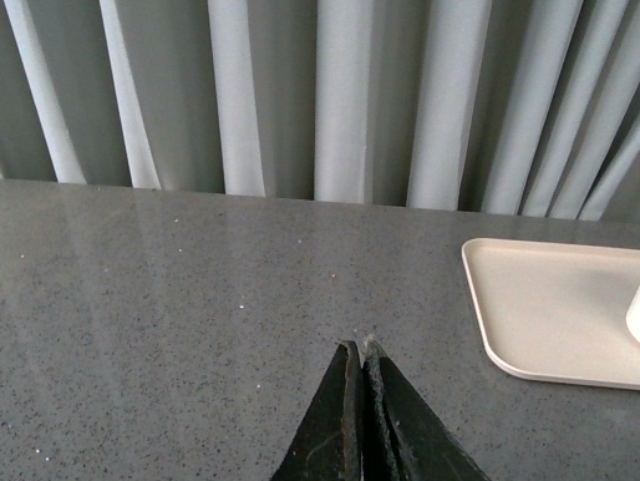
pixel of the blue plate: Not in frame
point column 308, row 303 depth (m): 0.499
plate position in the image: column 549, row 307
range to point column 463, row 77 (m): 0.575
